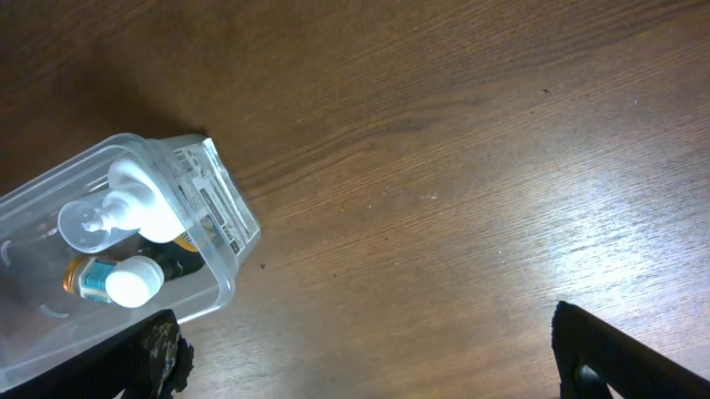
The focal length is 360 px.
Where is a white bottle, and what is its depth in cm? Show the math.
Location: (127, 210)
Edge pixels: (83, 251), (158, 189)
Span in pixels = √((158 − 83)² + (251 − 189)²) = 97 px
True span ≈ 5.4 cm
Depth = focal length × true span / span in pixels = 360 × 5.4 / 97 = 20.0 cm
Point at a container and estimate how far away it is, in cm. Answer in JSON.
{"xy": [56, 323], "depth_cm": 40.7}
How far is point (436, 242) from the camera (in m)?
0.324
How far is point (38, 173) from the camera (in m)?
0.348
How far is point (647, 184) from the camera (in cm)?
28.9
